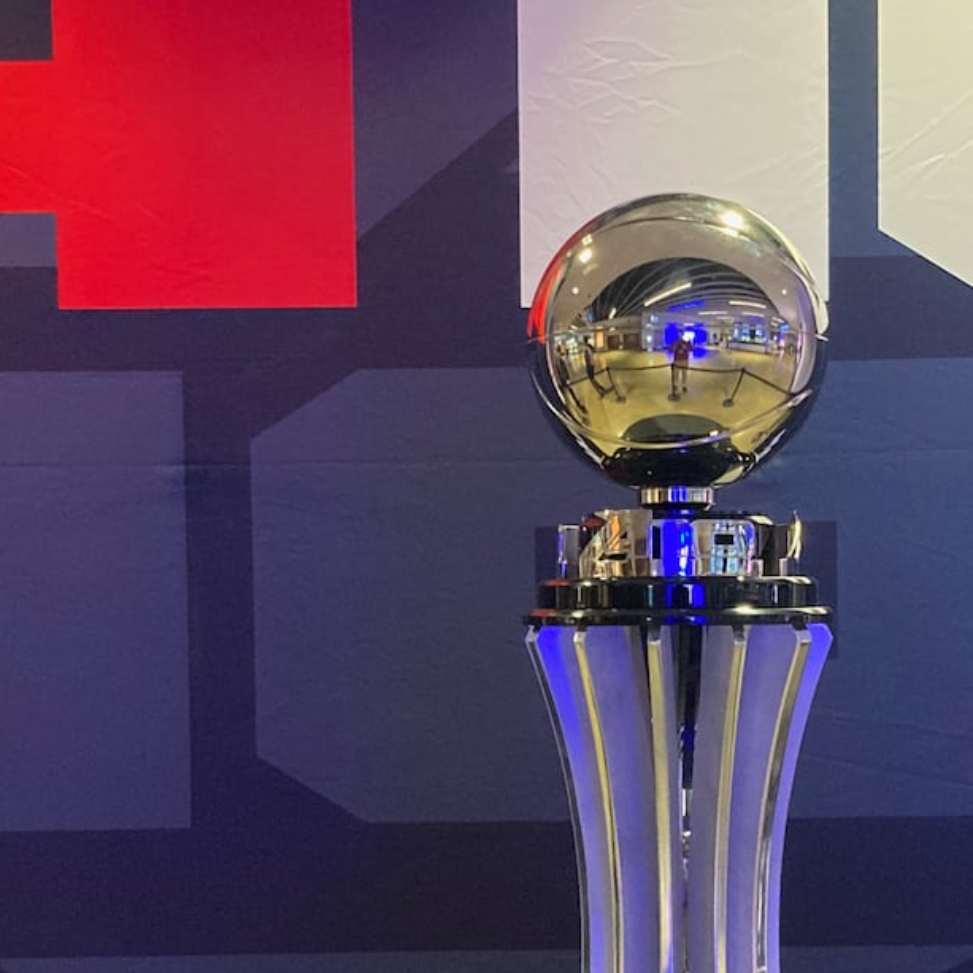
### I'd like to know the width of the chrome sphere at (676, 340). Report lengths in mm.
About 179 millimetres.

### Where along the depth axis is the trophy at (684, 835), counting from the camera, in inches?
About 47.5 inches.

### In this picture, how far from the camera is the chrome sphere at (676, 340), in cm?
118.5 centimetres, roughly.

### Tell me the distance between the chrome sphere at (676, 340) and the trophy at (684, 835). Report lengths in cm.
~29.9 centimetres

